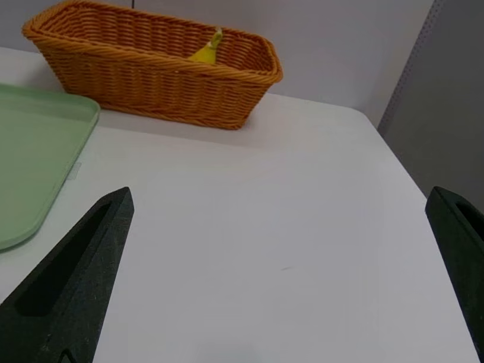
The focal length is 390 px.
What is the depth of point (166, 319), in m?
0.26
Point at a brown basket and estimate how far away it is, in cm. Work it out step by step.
Pixel: (116, 49)
Edges: (32, 41), (267, 88)
Size in the image = √((267 − 32)² + (88 − 41)²) = 240 px
Actual size ≈ 25.6 cm
Distance from the camera = focal length × actual size ÷ size in the image = 390 × 25.6 ÷ 240 = 41.6 cm
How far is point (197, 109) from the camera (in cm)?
47.6
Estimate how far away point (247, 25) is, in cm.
58.6
